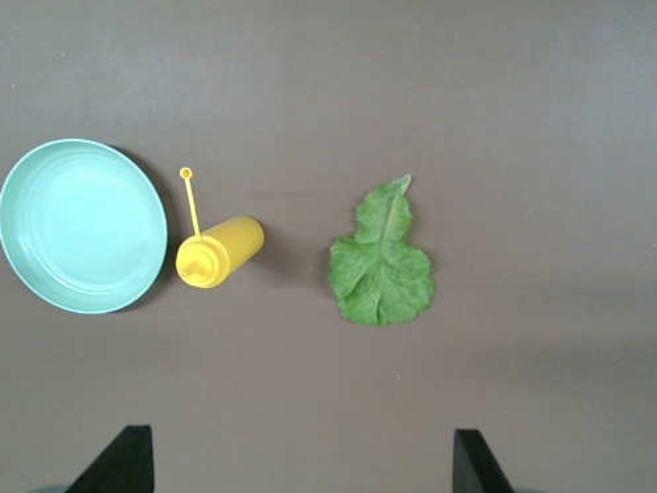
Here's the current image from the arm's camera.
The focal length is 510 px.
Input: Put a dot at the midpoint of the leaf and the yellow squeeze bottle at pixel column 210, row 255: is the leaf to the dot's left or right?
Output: Right
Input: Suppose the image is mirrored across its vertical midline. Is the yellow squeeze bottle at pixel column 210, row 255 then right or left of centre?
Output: Right
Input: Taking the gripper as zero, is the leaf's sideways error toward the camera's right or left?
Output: Right
